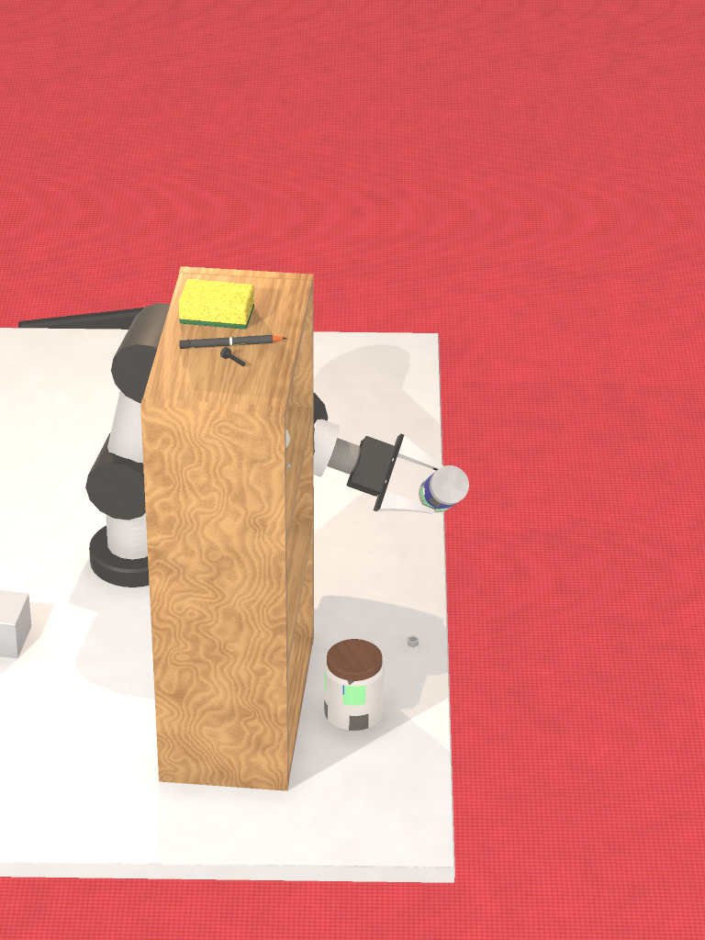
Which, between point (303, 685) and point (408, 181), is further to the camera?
point (408, 181)

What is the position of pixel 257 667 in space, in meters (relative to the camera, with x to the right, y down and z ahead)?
(-0.126, 0.263, 3.431)

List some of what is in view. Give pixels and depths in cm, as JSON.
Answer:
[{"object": "bottle", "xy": [443, 488], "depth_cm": 369.9}, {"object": "pen", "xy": [229, 341], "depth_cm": 330.2}]

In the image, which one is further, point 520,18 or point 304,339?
point 520,18

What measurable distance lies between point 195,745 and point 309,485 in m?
0.404

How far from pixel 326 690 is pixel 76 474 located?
72.0 centimetres

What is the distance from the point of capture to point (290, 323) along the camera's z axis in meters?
3.353

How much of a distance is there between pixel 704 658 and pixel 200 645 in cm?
204.4

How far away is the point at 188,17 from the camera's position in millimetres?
7582

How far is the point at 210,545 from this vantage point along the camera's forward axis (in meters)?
3.318

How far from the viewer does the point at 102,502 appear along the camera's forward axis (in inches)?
151.24

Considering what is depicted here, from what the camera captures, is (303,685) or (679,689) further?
(679,689)

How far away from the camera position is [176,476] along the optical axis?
3.258m

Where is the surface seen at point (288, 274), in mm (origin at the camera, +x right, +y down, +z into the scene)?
(-85, -262, 3451)

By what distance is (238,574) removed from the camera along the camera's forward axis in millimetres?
3341

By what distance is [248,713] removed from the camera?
11.417 feet

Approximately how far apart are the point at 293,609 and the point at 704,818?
1.598 m

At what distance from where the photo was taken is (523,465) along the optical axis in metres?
5.776
